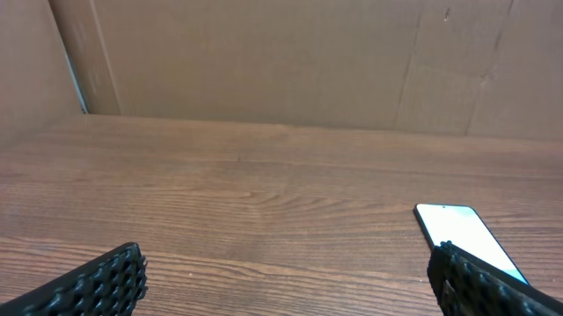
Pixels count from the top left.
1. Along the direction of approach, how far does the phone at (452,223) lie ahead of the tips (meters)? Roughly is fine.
0.20 m
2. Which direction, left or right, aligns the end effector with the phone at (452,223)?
Right
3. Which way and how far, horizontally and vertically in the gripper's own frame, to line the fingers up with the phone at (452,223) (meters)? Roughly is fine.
Right 0.21 m, then down 0.15 m
